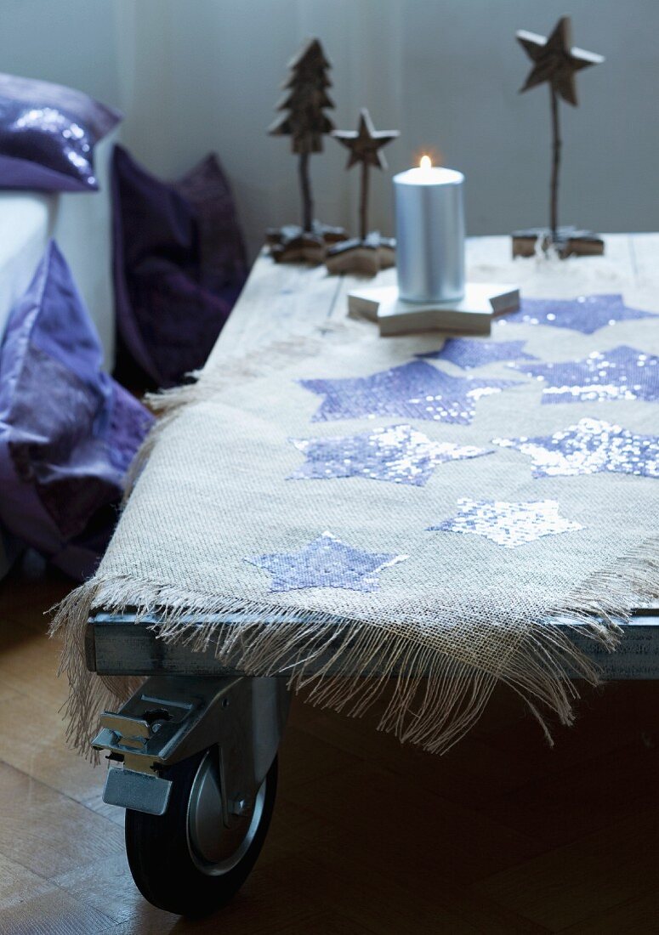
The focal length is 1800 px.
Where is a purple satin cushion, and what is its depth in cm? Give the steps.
Location: (174, 265)
Edges: (172, 184), (174, 383)
Apparent size = √((174 - 172)² + (383 - 184)²) = 199 px
True size ≈ 34.0 cm
Distance = focal length × true size / apparent size = 1800 × 34.0 / 199 = 307.5 cm
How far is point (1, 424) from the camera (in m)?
2.115
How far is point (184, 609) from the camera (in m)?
1.526
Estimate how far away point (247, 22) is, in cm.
321.5
